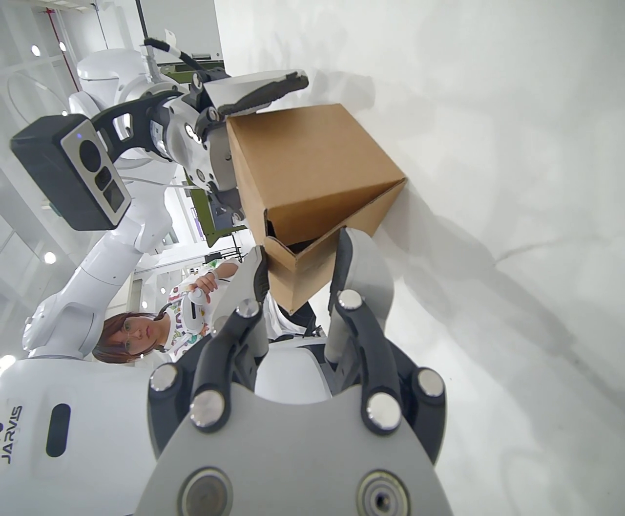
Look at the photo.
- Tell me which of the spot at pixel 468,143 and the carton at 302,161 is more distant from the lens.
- the carton at 302,161
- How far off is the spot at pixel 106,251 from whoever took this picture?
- around 44.8 cm
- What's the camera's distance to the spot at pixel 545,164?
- around 6.5 cm
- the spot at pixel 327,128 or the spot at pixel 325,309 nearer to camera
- the spot at pixel 327,128
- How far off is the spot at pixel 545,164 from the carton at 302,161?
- around 9.4 cm
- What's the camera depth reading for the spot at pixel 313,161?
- around 11.8 cm
